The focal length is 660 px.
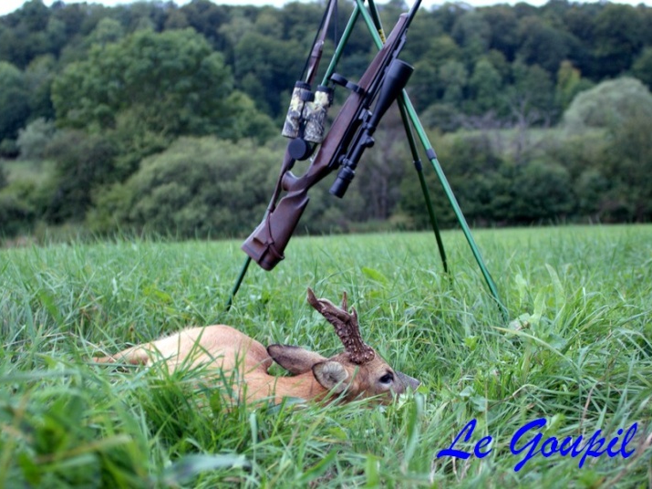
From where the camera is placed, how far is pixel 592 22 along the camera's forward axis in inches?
1259

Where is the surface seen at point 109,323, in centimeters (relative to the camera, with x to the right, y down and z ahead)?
(-108, 39, 330)

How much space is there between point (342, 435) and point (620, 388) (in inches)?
42.3

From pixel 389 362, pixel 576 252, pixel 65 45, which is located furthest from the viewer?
pixel 65 45

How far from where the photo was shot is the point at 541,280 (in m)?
4.18

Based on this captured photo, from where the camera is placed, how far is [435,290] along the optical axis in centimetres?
362

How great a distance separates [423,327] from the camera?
3290mm

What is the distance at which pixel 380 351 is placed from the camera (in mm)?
3090

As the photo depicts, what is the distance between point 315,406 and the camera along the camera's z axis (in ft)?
7.39

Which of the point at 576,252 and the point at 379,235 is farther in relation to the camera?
the point at 379,235

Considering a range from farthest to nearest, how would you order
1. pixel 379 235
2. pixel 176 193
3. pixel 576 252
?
pixel 176 193 → pixel 379 235 → pixel 576 252

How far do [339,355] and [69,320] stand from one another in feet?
4.73

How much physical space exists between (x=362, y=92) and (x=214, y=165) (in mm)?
21344

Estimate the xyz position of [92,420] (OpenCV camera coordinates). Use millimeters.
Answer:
(-555, 417, 1575)

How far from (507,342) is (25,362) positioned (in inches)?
76.4

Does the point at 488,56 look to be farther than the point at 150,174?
Yes

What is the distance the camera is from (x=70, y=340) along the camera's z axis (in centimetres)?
286

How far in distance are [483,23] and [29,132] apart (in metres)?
22.1

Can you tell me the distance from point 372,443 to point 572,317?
125 centimetres

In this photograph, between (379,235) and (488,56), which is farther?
(488,56)

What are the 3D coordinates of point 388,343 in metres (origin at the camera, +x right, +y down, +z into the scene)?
(0.30, 0.47, 3.13)

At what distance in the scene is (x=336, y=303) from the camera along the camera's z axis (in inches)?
145

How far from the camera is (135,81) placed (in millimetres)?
28356
